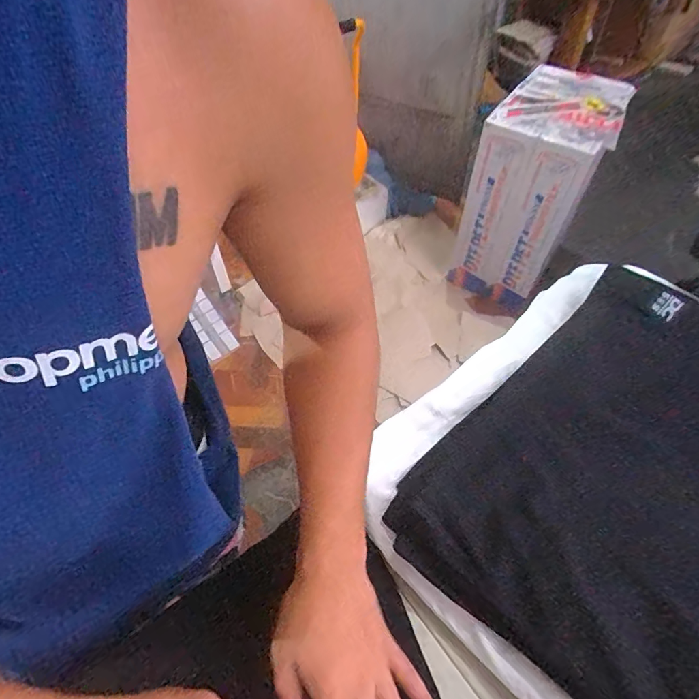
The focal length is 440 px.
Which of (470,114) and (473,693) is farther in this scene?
(470,114)

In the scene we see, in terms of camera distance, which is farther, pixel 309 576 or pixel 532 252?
pixel 532 252

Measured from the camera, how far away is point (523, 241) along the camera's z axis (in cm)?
155.9

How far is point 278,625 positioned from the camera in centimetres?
34.8

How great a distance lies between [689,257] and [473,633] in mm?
2017

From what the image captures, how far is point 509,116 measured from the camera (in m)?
1.333

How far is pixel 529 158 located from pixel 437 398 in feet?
3.528

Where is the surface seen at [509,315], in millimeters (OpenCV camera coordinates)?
(633, -136, 1750)

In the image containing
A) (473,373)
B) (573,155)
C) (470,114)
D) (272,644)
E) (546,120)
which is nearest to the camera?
(272,644)

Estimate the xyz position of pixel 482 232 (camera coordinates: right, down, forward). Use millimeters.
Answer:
(491, -431, 1629)

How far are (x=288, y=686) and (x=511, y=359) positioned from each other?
401 millimetres

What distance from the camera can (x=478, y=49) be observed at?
154.7 cm

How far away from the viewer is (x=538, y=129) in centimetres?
125.9

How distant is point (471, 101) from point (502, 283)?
731 millimetres

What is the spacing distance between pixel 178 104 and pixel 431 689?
446mm

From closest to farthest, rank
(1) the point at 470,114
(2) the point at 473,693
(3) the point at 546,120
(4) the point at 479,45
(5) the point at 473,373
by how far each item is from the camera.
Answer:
(2) the point at 473,693
(5) the point at 473,373
(3) the point at 546,120
(4) the point at 479,45
(1) the point at 470,114

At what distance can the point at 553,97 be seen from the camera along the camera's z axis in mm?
1358

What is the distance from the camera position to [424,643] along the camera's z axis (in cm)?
39.7

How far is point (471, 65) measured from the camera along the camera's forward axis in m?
1.599

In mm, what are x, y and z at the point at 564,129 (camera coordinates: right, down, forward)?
(631, -647, 1296)

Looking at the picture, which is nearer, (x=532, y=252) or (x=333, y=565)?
(x=333, y=565)

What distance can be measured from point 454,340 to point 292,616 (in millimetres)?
1412

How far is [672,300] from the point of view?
0.560m
